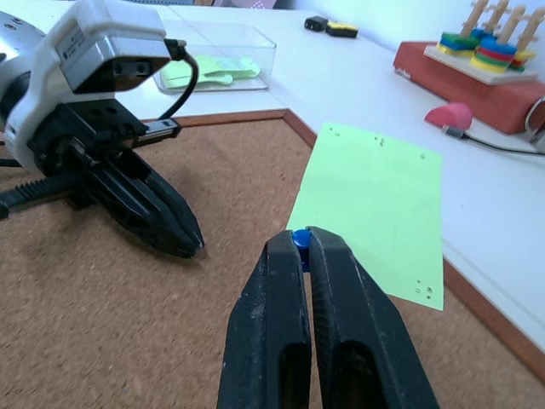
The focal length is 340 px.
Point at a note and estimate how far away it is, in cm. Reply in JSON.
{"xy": [370, 189], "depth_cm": 13.3}
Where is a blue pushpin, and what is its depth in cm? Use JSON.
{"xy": [301, 236], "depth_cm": 10.1}
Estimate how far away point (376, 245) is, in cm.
11.7
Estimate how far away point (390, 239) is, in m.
0.12
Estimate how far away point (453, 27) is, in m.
0.60
